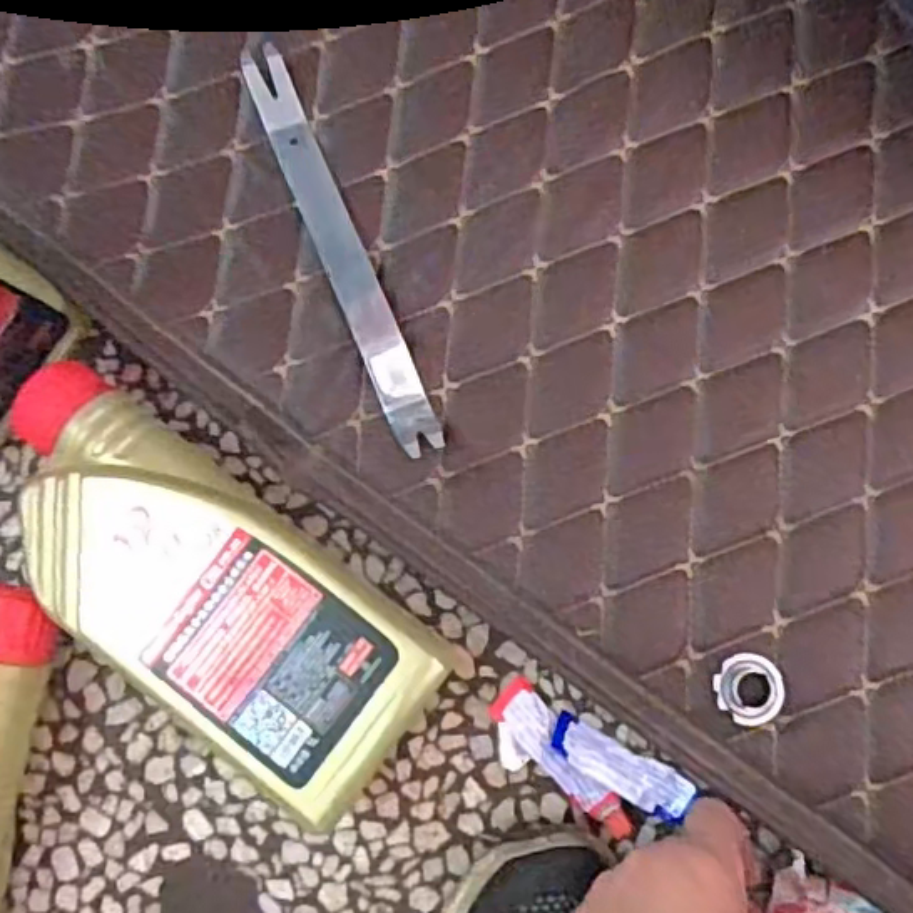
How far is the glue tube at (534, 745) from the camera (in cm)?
44.8
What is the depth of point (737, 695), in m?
0.43
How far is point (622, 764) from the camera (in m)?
0.44
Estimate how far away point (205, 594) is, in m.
0.41
